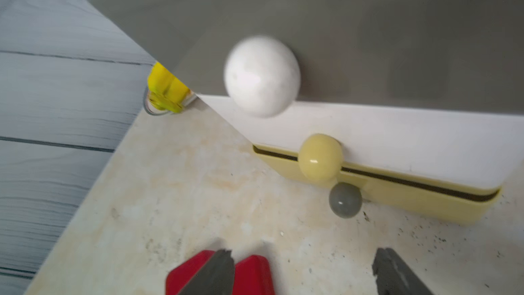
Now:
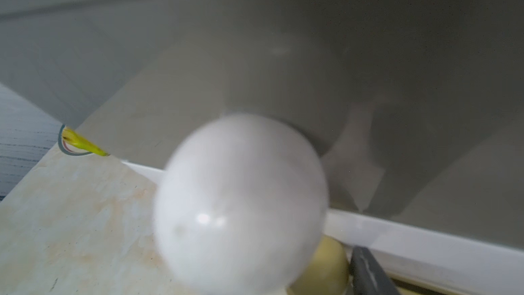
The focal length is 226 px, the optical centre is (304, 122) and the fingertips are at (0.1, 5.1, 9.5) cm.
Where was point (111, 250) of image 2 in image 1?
[190, 179]
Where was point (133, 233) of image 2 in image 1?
[203, 168]
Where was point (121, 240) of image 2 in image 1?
[196, 173]
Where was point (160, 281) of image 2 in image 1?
[224, 197]
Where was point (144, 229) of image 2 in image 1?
[210, 165]
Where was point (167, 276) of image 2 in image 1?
[229, 195]
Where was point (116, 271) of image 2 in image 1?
[195, 192]
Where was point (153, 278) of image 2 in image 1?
[220, 195]
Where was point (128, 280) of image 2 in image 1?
[204, 197]
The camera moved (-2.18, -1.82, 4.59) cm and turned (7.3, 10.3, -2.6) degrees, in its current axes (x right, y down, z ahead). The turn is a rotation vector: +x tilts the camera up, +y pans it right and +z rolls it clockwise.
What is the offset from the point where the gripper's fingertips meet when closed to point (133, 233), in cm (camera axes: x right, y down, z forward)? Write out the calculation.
Match in image 1: (203, 168)
Lens distortion: small, but non-square pixels can throw off triangulation
Estimated depth ≈ 24.9 cm
Right of the camera ≈ -18.9 cm
Down from the camera ≈ 11.3 cm
From the fingertips = (right, down, depth) − fingertips = (-18.9, 11.3, 24.9) − (0.1, 5.1, 9.5) = (-19.0, 6.2, 15.4) cm
Is that point where the fingertips would close? no
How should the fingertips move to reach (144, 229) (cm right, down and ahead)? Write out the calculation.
Match in image 1: (210, 165)
Lens distortion: small, but non-square pixels can throw off triangulation
Estimated depth ≈ 24.8 cm
Right of the camera ≈ -17.6 cm
Down from the camera ≈ 10.9 cm
From the fingertips = (right, down, depth) − fingertips = (-17.6, 10.9, 24.8) − (0.1, 5.1, 9.5) = (-17.7, 5.8, 15.3) cm
Is that point where the fingertips would close? no
